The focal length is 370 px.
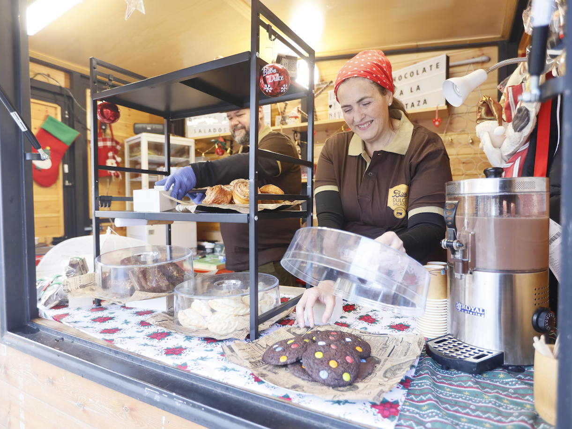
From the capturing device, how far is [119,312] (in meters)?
1.09

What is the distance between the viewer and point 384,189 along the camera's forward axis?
60.5 inches

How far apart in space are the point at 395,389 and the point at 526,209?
16.0 inches

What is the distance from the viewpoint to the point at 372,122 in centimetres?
146

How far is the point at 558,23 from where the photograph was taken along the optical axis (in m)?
0.65

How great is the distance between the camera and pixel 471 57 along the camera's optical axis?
9.59ft

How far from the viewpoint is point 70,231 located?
3.88m

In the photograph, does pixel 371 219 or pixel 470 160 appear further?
pixel 470 160

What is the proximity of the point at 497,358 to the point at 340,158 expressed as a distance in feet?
3.81

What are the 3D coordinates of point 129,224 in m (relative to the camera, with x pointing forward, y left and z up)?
(1.08, 0.46, -0.03)

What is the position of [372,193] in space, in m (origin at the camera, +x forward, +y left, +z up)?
(1.57, -0.37, 0.09)

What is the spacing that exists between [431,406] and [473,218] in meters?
0.35

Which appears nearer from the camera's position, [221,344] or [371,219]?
[221,344]

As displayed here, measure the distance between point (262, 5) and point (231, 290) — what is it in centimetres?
68

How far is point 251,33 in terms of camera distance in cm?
83

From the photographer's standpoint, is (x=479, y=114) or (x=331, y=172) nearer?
(x=479, y=114)

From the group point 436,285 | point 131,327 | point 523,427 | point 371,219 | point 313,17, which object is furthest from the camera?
point 313,17

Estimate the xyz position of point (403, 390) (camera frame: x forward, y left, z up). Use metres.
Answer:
(0.62, -0.20, -0.30)

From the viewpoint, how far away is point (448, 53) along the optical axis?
2986 mm

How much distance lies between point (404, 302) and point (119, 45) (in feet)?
11.5

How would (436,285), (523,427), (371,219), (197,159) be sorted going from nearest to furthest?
1. (523,427)
2. (436,285)
3. (371,219)
4. (197,159)

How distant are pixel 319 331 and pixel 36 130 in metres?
4.02

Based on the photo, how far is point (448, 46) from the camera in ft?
9.67
